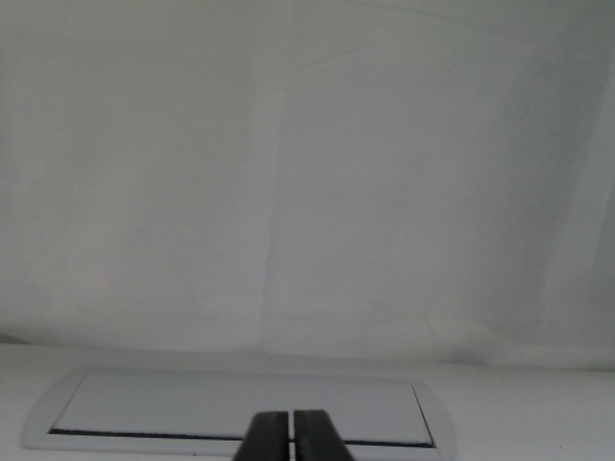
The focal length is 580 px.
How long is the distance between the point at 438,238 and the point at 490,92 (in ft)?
0.453

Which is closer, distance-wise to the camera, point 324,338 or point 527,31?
point 527,31

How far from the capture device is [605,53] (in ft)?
1.568

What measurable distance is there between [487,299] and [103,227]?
372 millimetres

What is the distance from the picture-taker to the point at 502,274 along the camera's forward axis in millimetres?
556

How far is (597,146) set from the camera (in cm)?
51.0

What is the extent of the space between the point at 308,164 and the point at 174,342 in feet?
0.745

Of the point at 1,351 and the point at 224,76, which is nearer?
the point at 224,76

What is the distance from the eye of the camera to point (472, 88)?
491mm

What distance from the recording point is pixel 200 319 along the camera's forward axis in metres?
0.573

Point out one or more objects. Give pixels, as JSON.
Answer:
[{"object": "panel", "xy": [244, 409]}]

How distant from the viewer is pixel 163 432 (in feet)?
1.496

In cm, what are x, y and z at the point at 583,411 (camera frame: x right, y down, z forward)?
(24.9, 16.3, 51.9)

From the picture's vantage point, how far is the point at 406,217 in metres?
0.533

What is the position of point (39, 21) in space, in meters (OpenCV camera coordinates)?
(-0.216, -0.169, 0.474)

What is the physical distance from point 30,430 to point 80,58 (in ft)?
0.977

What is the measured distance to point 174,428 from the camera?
461 mm

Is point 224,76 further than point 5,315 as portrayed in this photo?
No
